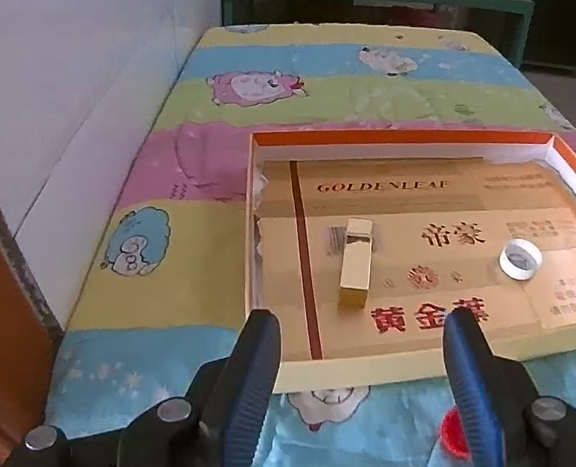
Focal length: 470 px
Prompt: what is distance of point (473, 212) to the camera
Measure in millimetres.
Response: 346

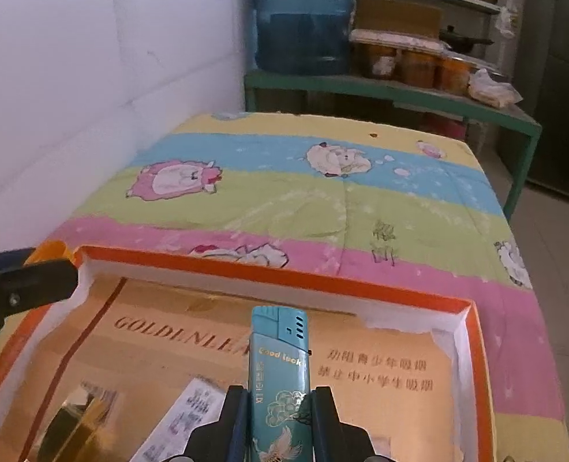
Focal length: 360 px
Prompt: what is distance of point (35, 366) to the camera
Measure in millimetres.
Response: 190

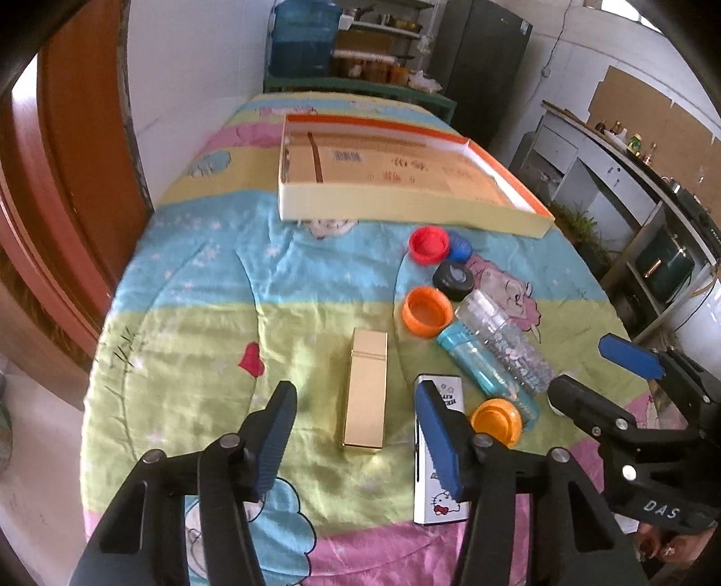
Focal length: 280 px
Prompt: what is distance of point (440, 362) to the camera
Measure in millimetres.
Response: 154

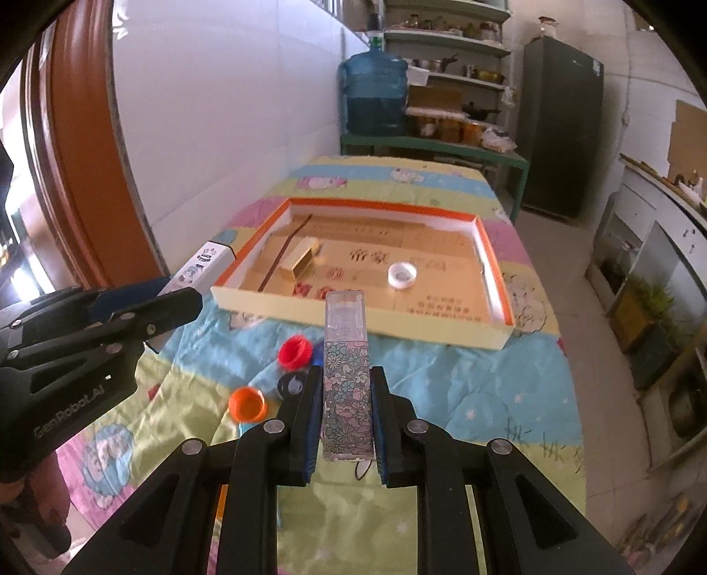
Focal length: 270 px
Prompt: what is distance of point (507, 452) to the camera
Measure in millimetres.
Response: 61

